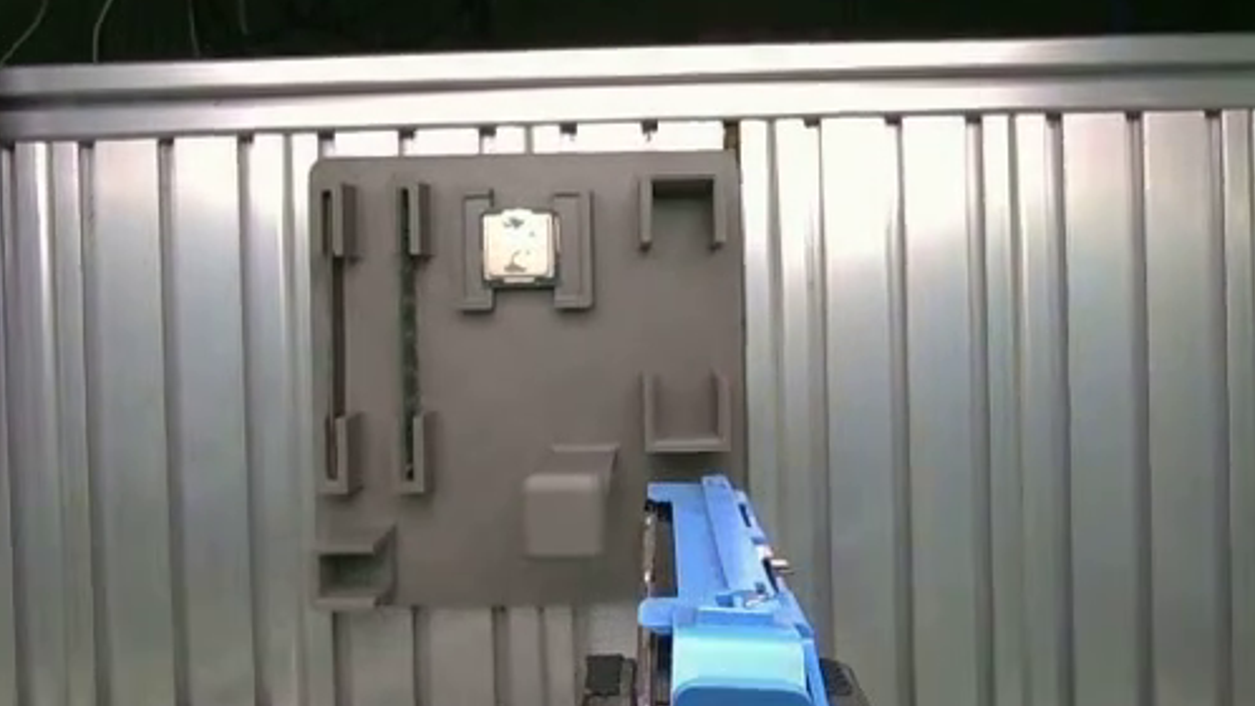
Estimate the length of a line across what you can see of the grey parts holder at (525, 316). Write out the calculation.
Actual span ≈ 21.5 cm
Edge pixels: (524, 158), (534, 601)
Span in the image = √((534 − 524)² + (601 − 158)²) = 443 px
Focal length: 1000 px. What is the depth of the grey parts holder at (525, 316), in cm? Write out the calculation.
Distance = focal length × actual span / span in the image = 1000 × 21.5 / 443 = 48.5 cm
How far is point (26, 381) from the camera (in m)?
0.489
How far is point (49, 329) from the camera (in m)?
0.488
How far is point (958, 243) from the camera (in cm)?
49.0
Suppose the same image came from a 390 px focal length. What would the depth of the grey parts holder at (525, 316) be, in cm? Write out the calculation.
Distance = focal length × actual span / span in the image = 390 × 21.5 / 443 = 18.9 cm
